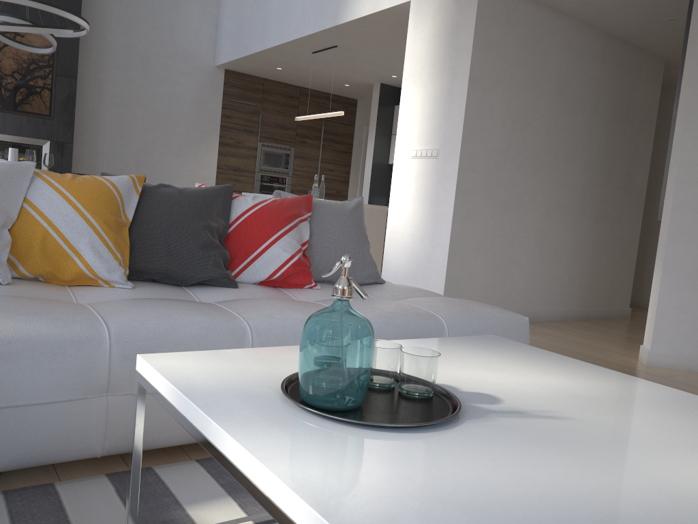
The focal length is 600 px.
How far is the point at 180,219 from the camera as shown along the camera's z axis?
2314 mm

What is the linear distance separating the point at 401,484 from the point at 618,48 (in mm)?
5510

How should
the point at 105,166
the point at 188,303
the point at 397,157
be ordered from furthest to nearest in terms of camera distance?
the point at 105,166 > the point at 397,157 > the point at 188,303

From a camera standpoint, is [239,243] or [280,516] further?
[239,243]

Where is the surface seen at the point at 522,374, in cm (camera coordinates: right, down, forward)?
(40, 26, 141)

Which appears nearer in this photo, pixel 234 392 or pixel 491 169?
pixel 234 392

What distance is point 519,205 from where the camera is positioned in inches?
190

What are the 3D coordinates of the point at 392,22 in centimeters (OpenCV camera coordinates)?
(40, -217, 549)

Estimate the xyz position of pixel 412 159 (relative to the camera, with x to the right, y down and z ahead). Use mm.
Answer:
(500, -814, 4797)

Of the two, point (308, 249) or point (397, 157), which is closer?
point (308, 249)

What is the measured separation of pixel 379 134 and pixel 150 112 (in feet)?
9.81

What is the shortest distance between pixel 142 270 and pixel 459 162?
276cm

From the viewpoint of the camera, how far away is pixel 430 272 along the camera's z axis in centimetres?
458

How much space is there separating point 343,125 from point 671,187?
20.6 feet

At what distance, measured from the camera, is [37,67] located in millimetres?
6671

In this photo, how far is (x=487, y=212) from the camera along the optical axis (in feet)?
15.2

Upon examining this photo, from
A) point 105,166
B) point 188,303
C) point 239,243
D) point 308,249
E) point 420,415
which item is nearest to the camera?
point 420,415

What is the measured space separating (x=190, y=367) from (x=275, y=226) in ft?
4.61

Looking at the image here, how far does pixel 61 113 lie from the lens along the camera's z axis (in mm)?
6882

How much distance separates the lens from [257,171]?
8711 millimetres

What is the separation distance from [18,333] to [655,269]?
12.1 ft

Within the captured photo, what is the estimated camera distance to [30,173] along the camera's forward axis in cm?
213

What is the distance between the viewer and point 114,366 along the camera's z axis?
5.22 ft
